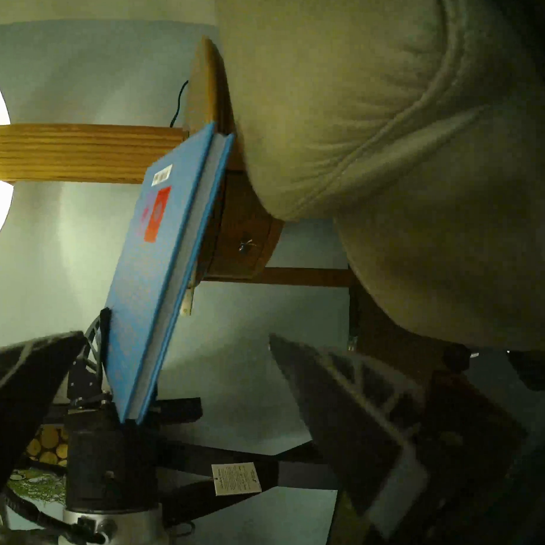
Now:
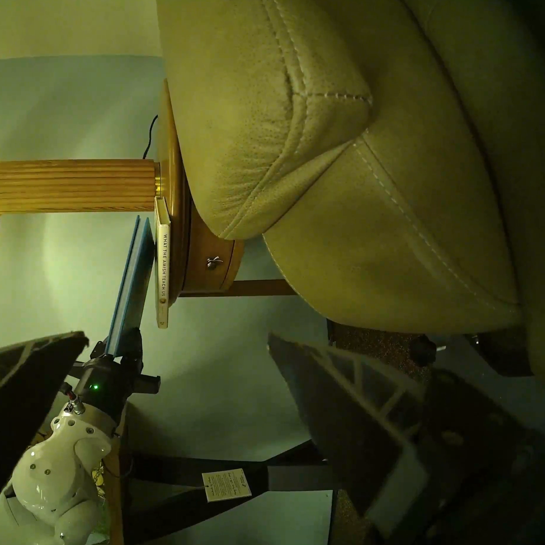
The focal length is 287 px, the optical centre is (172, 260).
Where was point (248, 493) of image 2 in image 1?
[257, 488]
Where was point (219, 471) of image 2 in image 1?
[230, 463]
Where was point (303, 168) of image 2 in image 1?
[430, 130]
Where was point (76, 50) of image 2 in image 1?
[101, 13]
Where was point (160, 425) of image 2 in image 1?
hidden
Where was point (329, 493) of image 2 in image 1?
[334, 492]
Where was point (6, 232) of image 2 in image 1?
[20, 200]
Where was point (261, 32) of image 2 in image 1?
out of view
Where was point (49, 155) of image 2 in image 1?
[69, 122]
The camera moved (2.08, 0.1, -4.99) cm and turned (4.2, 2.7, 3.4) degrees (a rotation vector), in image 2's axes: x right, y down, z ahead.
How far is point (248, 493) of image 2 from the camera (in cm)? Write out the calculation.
Same point in image 1: (257, 488)
Lens distortion: too large to triangulate
Depth: about 57.5 cm
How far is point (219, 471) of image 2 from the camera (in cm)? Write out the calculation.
Same point in image 1: (230, 463)
Lens distortion: too large to triangulate
Depth: about 66.5 cm
